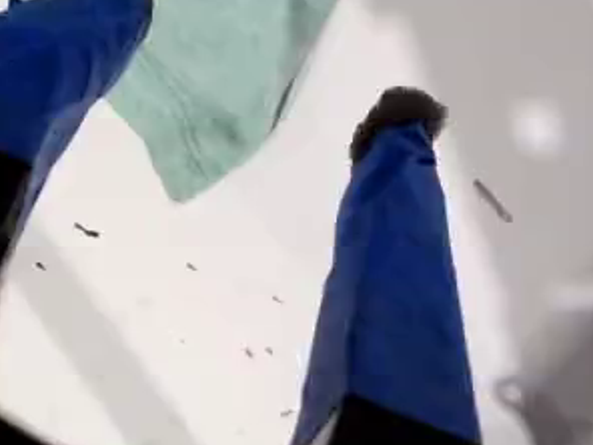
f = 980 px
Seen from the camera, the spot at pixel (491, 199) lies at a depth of 10.7 in.
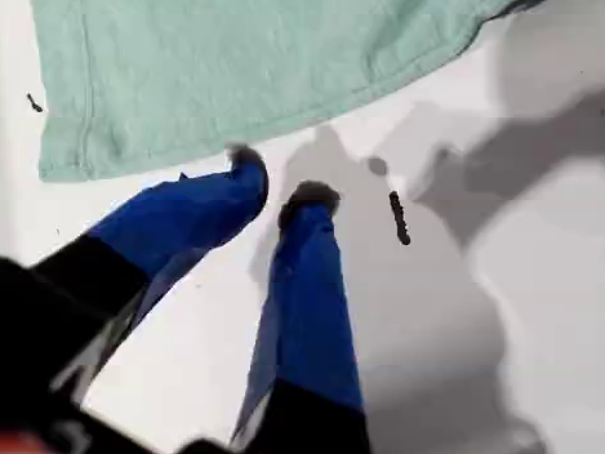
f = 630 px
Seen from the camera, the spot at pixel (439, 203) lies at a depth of 6.8 in.
